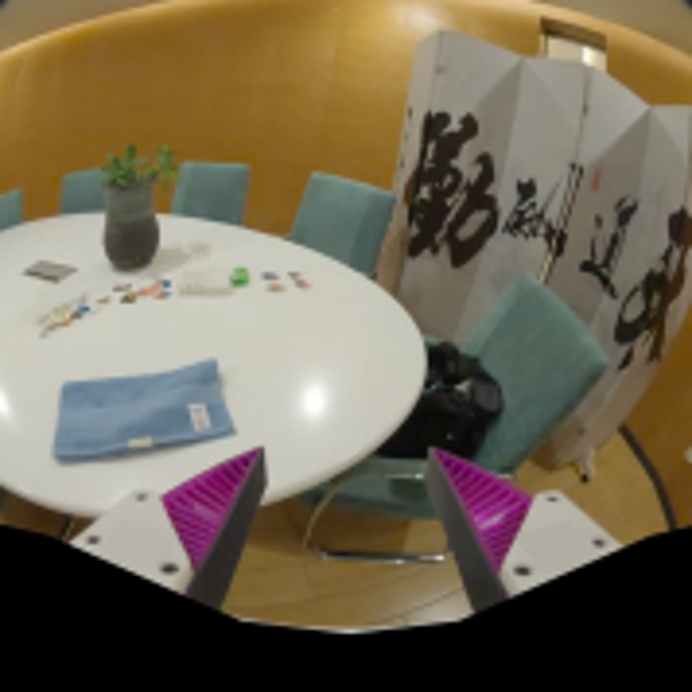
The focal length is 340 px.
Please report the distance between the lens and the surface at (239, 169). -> about 1.62 m
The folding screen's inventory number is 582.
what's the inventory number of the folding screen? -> 582
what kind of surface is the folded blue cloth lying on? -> It's on a smooth, glossy white tabletop.
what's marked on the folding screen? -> large black brush calligraphy
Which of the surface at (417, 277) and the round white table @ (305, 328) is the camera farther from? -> the surface at (417, 277)
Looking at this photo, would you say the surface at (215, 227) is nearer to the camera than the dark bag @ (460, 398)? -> no
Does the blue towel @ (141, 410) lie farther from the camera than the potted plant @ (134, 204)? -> no
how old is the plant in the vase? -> Can't tell the plant's age from a photo.
